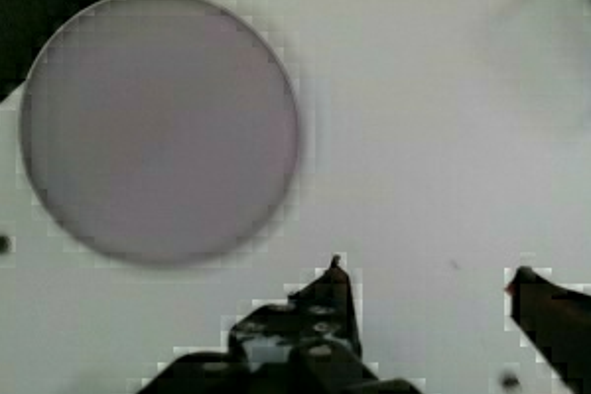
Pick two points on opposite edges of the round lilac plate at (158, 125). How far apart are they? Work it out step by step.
True size: about 23.0 cm
Opposite edges: (20, 128), (300, 128)
Size in pixels = 300 - 20 = 280 px
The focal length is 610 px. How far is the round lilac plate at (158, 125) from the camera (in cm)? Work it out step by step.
Distance = focal length * true size / size in pixels = 610 * 23.0 / 280 = 50.1 cm
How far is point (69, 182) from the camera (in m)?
0.500
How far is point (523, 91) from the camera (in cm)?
54.5
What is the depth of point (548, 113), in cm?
54.6
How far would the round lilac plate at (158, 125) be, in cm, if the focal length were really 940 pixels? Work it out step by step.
Distance = focal length * true size / size in pixels = 940 * 23.0 / 280 = 77.2 cm
